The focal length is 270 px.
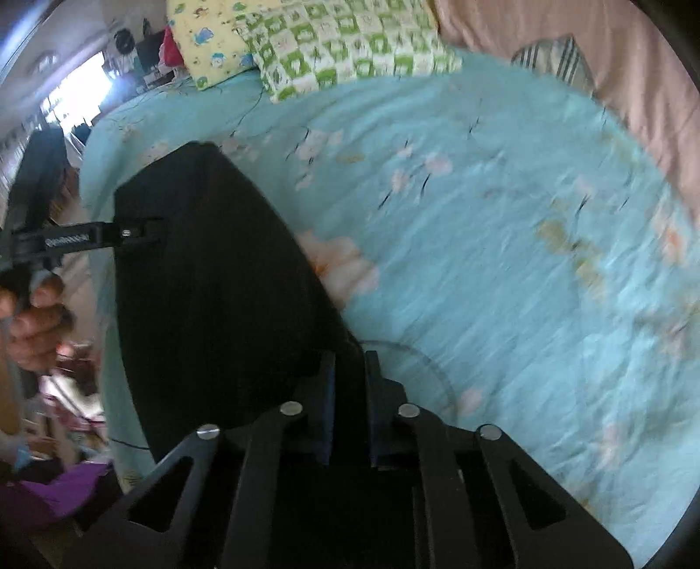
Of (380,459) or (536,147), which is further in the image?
(536,147)

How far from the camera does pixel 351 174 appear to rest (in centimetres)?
20.8

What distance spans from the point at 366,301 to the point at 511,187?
6.30 inches

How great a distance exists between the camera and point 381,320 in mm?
146

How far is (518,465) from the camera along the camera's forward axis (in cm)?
5.1

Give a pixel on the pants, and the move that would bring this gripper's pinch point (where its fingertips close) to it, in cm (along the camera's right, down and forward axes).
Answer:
[206, 284], offset (-8.8, -3.9, 2.1)

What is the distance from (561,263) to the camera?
14.7cm

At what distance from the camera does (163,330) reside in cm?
13.8

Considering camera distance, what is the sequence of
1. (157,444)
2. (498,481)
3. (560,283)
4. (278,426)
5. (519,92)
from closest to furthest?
1. (498,481)
2. (278,426)
3. (157,444)
4. (560,283)
5. (519,92)

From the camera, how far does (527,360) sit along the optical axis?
0.12 m

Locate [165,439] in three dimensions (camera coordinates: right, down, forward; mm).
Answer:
(-101, 83, 106)

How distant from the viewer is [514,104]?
0.834 ft

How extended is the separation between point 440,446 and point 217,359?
118 mm

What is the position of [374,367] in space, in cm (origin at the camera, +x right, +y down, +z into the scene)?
(1.0, 3.1, 10.3)

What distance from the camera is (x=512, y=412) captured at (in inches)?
4.38

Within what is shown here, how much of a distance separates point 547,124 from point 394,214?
282 millimetres

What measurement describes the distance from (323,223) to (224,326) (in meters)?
0.10

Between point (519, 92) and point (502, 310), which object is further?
point (519, 92)
